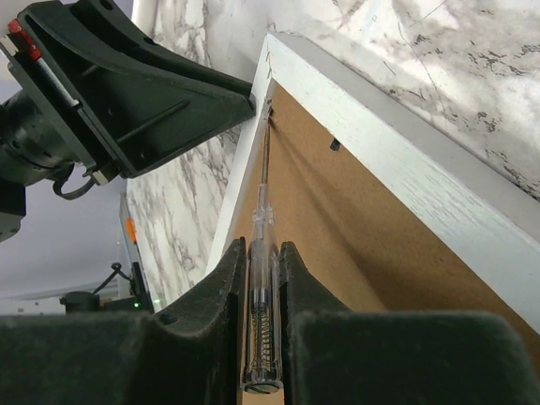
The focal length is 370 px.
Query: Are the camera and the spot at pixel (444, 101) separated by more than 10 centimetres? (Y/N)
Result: Y
